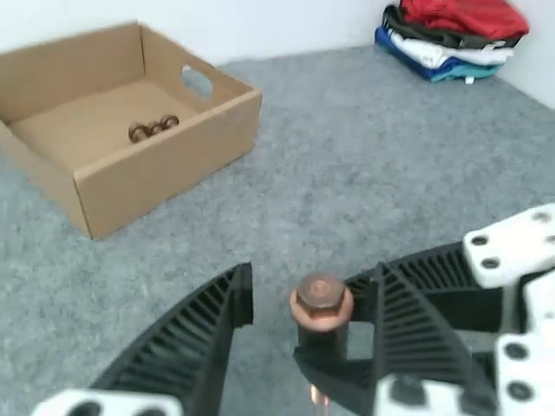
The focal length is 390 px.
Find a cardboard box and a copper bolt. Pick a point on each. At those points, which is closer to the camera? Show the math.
Cardboard box: pixel (164, 173), depth ≈ 32.5 cm
Copper bolt: pixel (321, 302), depth ≈ 12.5 cm
Comparison: 12.5 < 32.5
Closer: copper bolt
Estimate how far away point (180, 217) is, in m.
0.338
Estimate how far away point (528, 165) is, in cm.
48.1
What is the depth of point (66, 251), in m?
0.297
